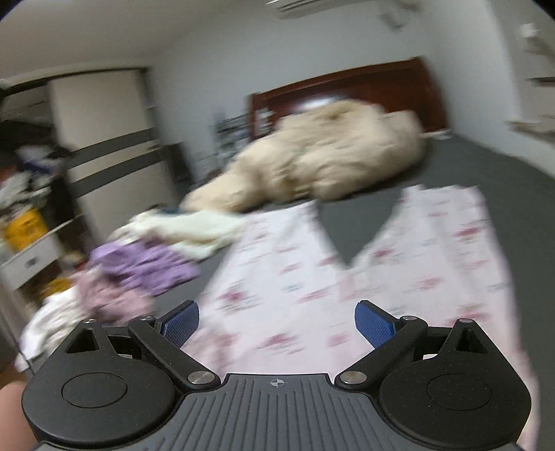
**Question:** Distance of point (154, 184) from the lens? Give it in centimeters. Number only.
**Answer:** 218.1

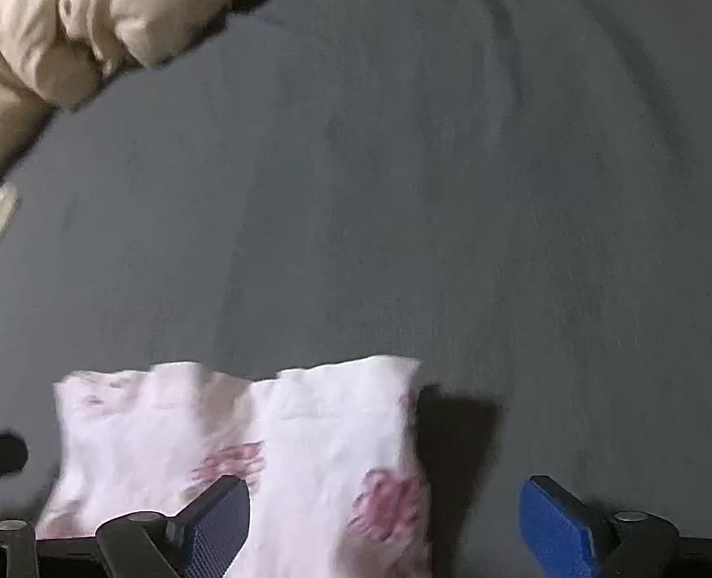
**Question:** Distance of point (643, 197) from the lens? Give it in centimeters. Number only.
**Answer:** 21.2

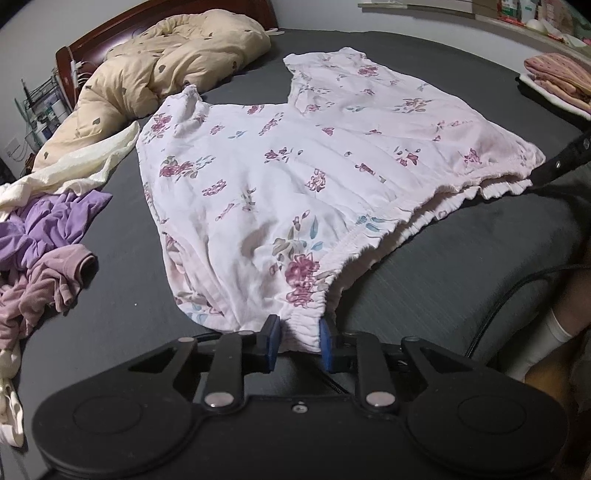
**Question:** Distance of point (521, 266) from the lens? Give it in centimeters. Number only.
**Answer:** 17.1

